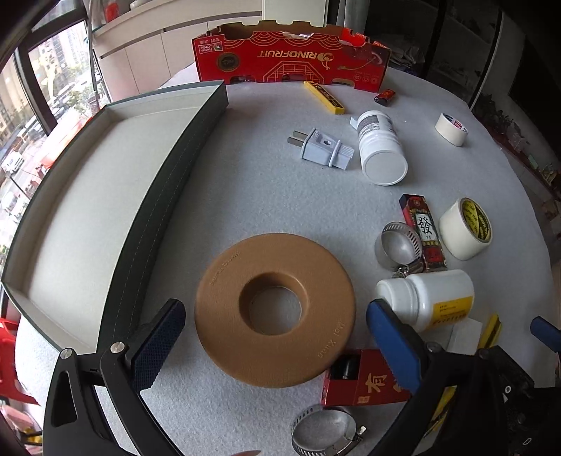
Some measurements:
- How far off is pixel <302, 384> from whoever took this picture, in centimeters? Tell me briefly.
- Pixel <302, 384> lies at roughly 10.0 cm from the camera.
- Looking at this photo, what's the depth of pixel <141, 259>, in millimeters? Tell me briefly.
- Measured from the camera, pixel <141, 259> is 115 mm away.
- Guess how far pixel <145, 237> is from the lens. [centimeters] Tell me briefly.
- The distance between the lens and pixel <145, 237> is 11.7 cm.
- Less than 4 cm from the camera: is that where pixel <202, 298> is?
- No.
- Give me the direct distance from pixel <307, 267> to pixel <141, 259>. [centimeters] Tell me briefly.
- From pixel <307, 267> to pixel <141, 259> it is 9.9 cm.
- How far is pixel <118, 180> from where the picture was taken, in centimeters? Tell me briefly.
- From where the picture was taken, pixel <118, 180> is about 16.4 cm away.
